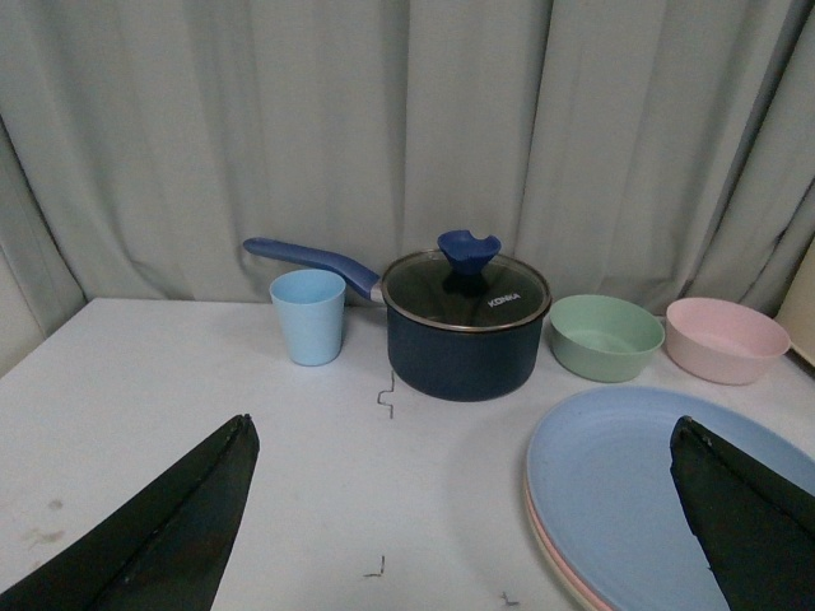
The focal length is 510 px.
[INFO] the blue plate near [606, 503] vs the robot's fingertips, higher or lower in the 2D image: lower
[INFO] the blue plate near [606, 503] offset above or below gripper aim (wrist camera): down: 25 cm
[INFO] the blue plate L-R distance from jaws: right: 14 cm
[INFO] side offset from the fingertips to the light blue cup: left: 11 cm
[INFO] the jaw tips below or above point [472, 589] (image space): above
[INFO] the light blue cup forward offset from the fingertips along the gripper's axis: 35 cm
